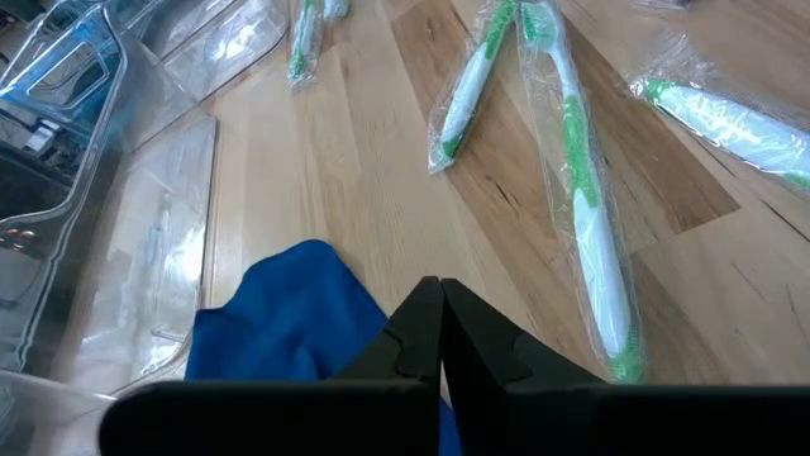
Horizontally, the toothbrush at x=752, y=134 is offset from the gripper to the right.
Looking down the gripper's axis, the fingertips are behind the toothbrush at x=752, y=134 by 4.1 centimetres.
